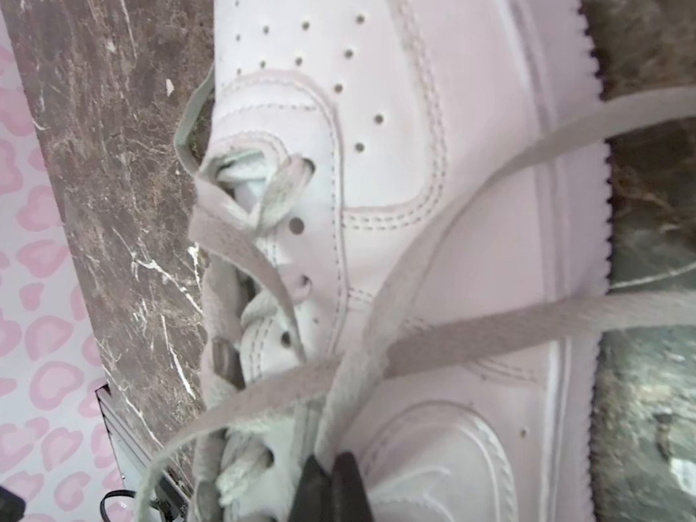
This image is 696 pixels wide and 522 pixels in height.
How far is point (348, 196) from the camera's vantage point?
0.315 feet

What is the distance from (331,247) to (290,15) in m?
0.054

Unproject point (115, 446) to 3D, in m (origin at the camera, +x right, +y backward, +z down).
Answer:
(-0.385, -0.713, 0.284)

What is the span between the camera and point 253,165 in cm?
10.4

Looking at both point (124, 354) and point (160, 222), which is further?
point (124, 354)

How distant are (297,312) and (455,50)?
6.2 cm

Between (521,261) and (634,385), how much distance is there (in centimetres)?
6.5

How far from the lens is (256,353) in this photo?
0.097 meters

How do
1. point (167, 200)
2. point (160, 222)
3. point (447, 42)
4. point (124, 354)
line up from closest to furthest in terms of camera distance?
point (447, 42), point (167, 200), point (160, 222), point (124, 354)

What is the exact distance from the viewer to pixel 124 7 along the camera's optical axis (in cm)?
26.4

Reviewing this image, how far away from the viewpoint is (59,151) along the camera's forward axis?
1.497 feet

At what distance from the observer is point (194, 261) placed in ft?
0.999

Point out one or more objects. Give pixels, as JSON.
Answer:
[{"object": "flat whitish laces", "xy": [482, 336]}]

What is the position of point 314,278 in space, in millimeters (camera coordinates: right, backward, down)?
(-8, -98, 3)

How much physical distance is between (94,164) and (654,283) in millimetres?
431

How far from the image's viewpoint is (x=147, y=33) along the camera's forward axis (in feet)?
0.832

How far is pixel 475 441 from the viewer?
100mm

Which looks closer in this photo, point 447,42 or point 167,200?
point 447,42
